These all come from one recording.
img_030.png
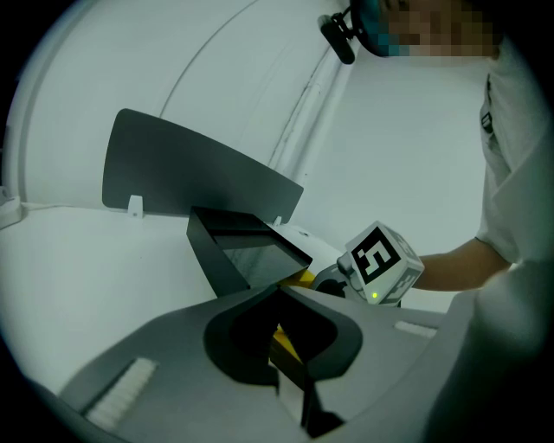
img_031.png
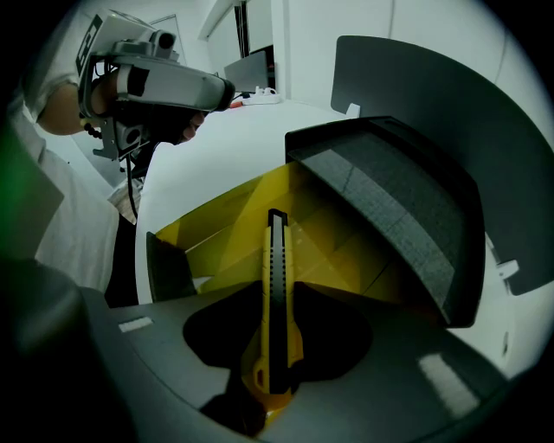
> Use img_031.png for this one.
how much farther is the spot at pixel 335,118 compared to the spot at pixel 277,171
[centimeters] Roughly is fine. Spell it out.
Nineteen centimetres.
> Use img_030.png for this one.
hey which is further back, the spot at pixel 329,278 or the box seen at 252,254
The box seen at 252,254.
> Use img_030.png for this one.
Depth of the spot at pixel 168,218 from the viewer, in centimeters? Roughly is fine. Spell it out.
Thirty-one centimetres.
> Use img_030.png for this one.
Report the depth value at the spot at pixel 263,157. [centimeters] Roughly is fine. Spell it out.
Sixty centimetres.
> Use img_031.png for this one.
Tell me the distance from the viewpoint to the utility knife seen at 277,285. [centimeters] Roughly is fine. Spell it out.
Eleven centimetres.
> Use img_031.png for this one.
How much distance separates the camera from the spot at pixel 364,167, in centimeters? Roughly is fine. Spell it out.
Eleven centimetres.
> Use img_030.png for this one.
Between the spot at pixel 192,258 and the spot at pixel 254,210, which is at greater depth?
The spot at pixel 254,210.
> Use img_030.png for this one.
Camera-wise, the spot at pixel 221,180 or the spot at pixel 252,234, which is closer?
The spot at pixel 252,234.
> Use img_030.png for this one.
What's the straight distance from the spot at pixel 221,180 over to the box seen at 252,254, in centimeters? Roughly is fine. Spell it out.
Twenty-seven centimetres.
